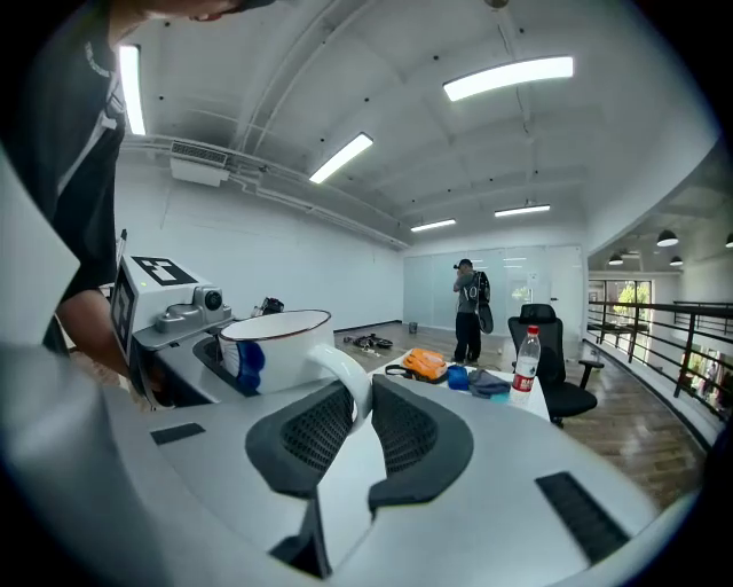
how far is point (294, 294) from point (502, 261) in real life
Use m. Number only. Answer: 5.29
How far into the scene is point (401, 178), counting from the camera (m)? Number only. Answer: 3.62
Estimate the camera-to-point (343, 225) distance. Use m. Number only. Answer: 4.23
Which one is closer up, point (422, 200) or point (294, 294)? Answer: point (294, 294)
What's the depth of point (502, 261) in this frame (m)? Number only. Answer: 3.88
